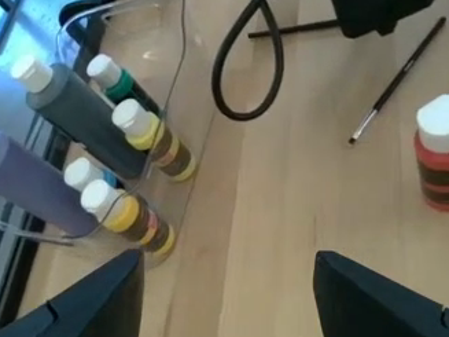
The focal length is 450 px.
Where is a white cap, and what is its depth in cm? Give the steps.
Position in the image: (446, 113)
Opposite edges: (444, 95), (444, 153)
Size in pixels = 153 - 95 = 58 px
Real size ≈ 3.3 cm
Distance from the camera = focal length · real size / size in pixels = 450 · 3.3 / 58 = 25.6 cm
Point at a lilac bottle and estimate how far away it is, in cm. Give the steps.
Position in the image: (10, 171)
Opposite edges: (12, 201), (38, 157)
Size in pixels = √((38 - 12)² + (201 - 157)²) = 51 px
Real size ≈ 4.5 cm
Distance from the camera = focal length · real size / size in pixels = 450 · 4.5 / 51 = 39.7 cm
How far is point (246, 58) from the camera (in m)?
0.483
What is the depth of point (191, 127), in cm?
47.7
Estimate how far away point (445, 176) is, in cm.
27.4
